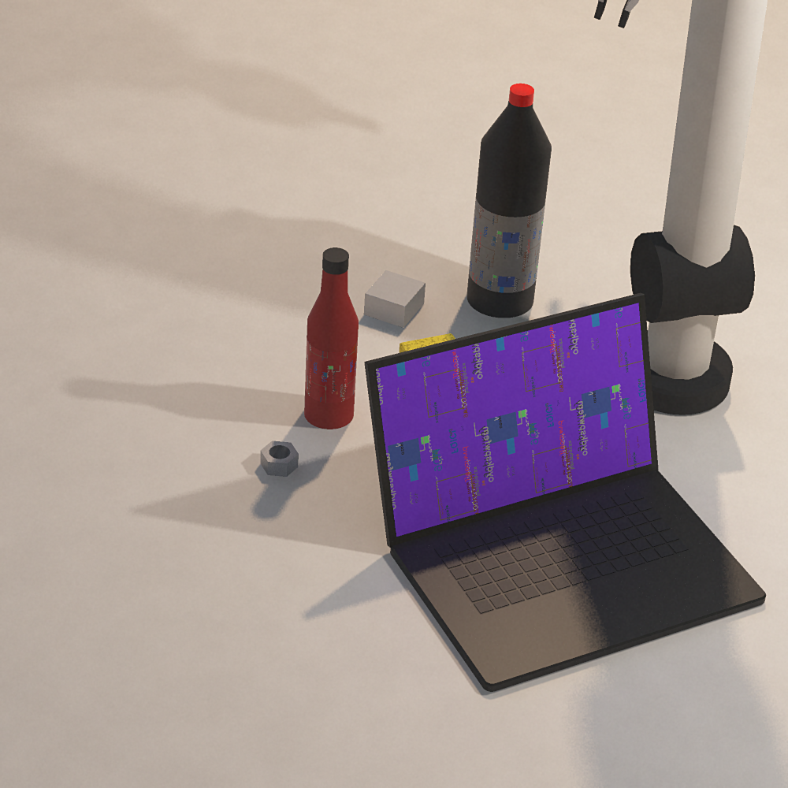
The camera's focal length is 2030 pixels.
**Question:** I want to know how far the spot at (693, 347) is from the camera. Roughly is fine.
**Answer:** Roughly 2.5 meters.

**Question:** Depth of the nut at (279, 459) from the viewer? Roughly is fine.
**Answer:** Roughly 2.3 meters.

**Question:** Estimate, in the real 3D scene, the distance from the laptop at (542, 495) to the bottle at (332, 347). Roughly is fine.
**Answer:** Roughly 0.3 meters.

